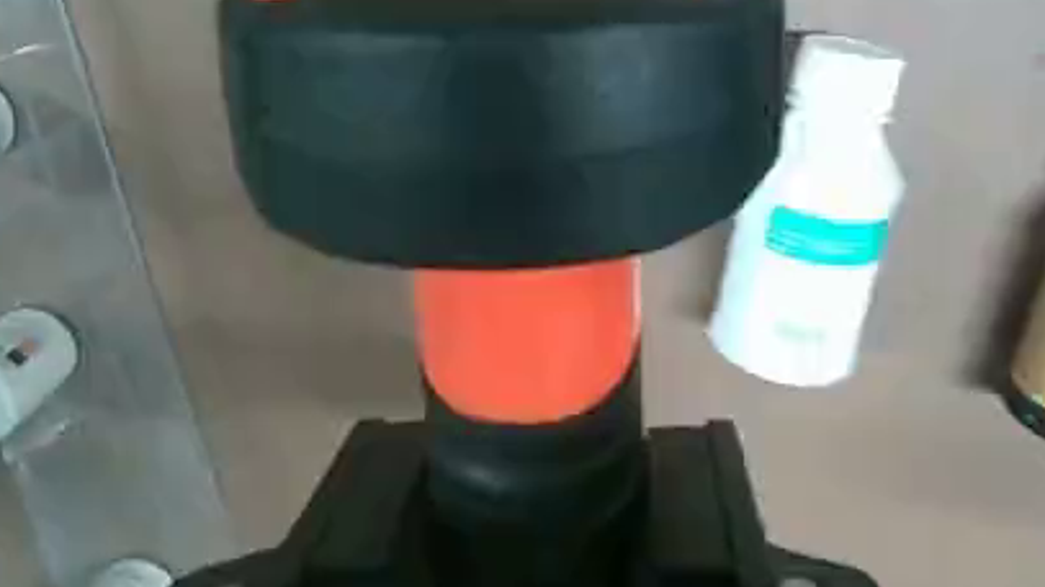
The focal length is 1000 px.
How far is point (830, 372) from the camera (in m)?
0.295
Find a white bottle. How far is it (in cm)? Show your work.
Position in the image: (809, 243)
Opposite edges: (773, 378), (863, 43)
Size in pixels = sqrt((863 - 773)**2 + (378 - 43)**2) = 347 px
Actual size ~ 10.1 cm
Depth = focal length * actual size / size in pixels = 1000 * 10.1 / 347 = 29.1 cm
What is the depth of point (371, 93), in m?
0.082
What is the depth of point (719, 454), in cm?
13.1
